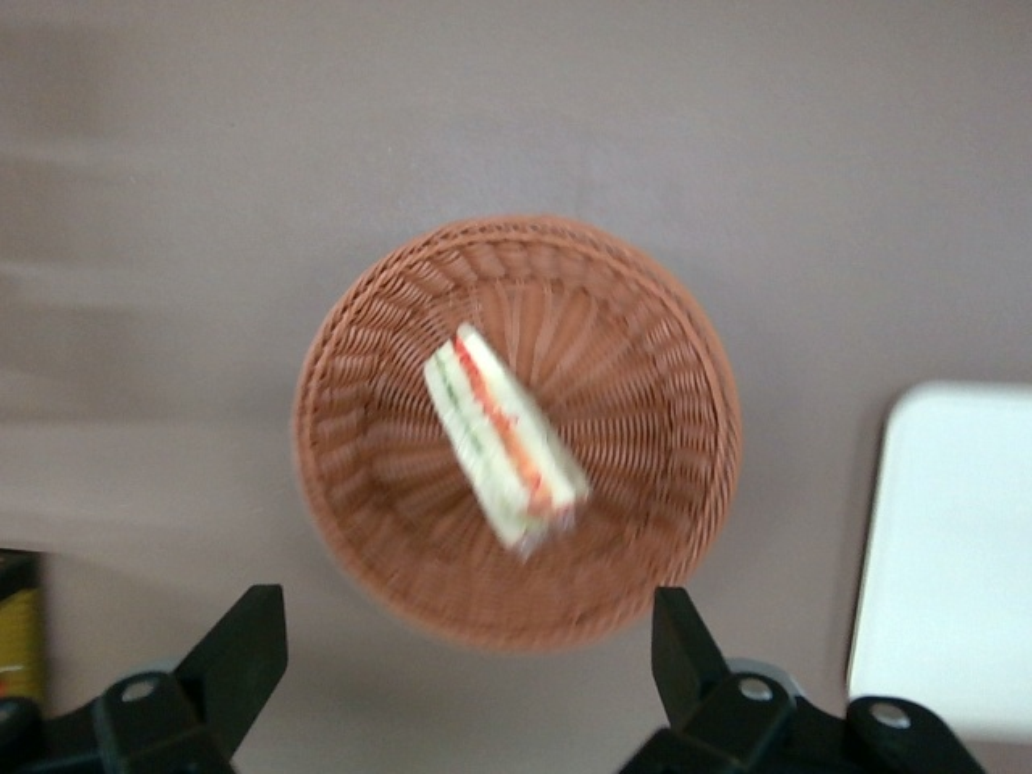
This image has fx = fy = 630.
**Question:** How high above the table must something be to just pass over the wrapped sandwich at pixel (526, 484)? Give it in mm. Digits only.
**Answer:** 130

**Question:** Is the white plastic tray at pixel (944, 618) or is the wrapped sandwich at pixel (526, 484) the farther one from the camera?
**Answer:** white plastic tray

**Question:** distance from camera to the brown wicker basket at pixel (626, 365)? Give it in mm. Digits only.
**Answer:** 437

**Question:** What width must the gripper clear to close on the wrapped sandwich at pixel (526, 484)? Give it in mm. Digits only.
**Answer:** 58

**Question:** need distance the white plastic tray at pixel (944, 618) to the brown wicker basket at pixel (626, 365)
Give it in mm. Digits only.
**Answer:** 323

